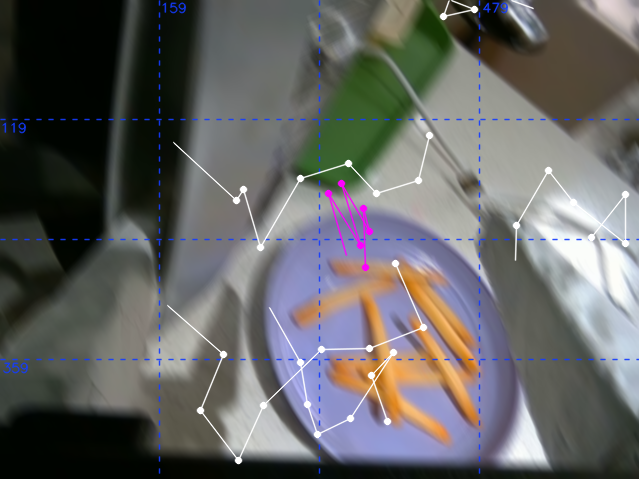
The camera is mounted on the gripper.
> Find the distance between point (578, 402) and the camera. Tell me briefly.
Depth: 3.2 in.
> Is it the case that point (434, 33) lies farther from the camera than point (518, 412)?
yes
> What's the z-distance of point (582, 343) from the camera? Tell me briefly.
3.2 in from the camera.
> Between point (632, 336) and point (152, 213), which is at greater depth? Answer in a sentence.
Point (152, 213) is further away.
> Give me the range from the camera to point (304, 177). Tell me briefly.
Depth: 14.2 in.
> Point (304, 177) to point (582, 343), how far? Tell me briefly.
11.6 in
